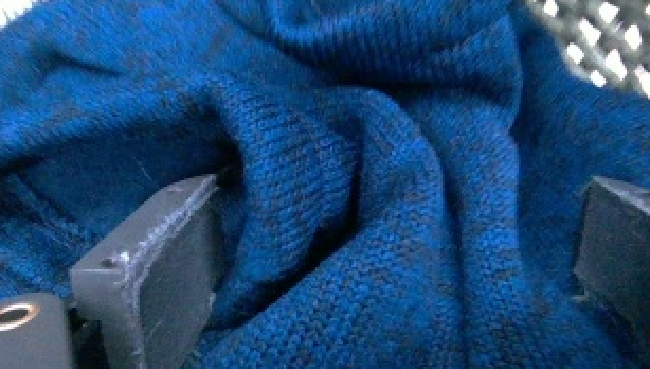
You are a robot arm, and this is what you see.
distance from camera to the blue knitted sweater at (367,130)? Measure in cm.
The camera is 8.5 cm from the blue knitted sweater at (367,130).
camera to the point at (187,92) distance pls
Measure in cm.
8.7 cm.
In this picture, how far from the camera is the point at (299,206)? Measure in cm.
Roughly 8.3 cm.
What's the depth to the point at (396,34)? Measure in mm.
Approximately 94 mm.
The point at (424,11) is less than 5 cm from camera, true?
no
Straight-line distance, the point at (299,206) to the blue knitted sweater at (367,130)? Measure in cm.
1.9 cm or so.
